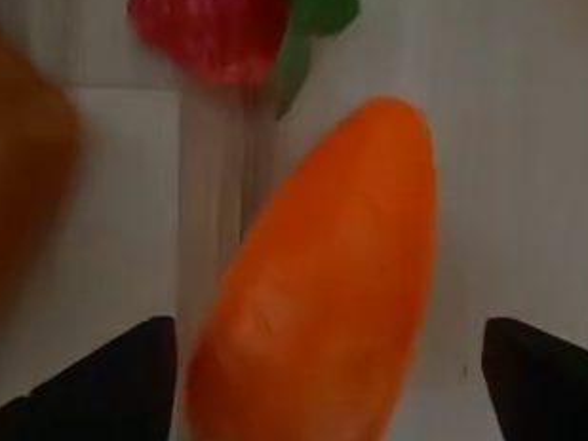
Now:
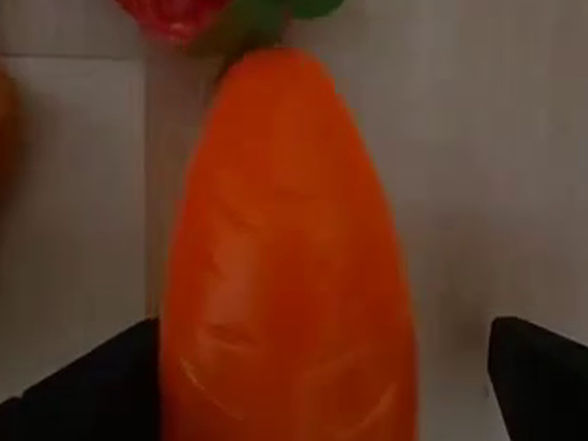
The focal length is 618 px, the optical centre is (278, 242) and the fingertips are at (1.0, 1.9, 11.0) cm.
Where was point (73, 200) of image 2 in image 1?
[117, 204]
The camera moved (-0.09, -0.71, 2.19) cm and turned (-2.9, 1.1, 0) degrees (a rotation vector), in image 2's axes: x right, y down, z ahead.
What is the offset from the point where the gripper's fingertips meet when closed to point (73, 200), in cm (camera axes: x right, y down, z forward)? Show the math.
Same point in image 1: (117, 204)
Lens distortion: small
Corrected for the turn = (117, 204) rotated by (2.9, -1.1, 0) degrees = (104, 172)
Disparity in x = 104 − 73 = 31 px
Pixels from centre = 104 − 278 = -174 px
Depth = (focal length × move right − pixels from centre × move ahead) / disparity = (618 × (-0.09) − (-174) × 2.19) / 31 = (-55.62 − (-381.06)) / 31 = 325.44 / 31 = 10.5 cm
Right of the camera = (x − centre x) × depth / focal length = (73 − 278) × 10.5 / 618 = -3.5 cm
Down from the camera = (y − centre y) × depth / focal length = (200 − 242) × 10.5 / 618 = -0.7 cm
From the fingertips = (right, down, depth) − fingertips = (-3.5, -0.7, 10.5) − (1.0, 1.9, 11.0) = (-4.5, -2.6, -0.5) cm
If I closed now, would that point be between the fingertips? no
